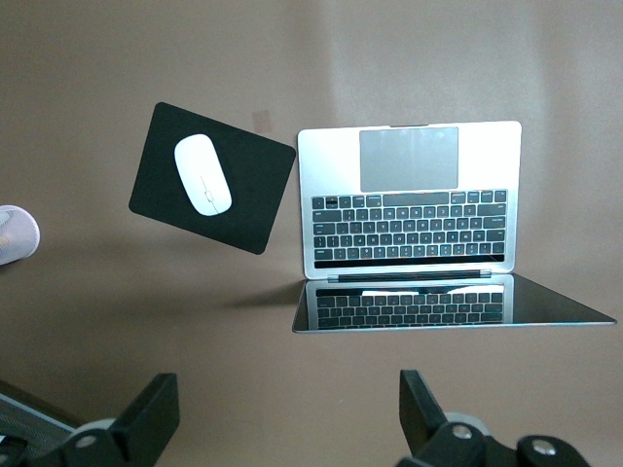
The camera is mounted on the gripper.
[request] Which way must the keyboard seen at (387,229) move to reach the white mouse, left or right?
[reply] Left.
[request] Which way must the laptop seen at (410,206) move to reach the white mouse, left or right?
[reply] Left.
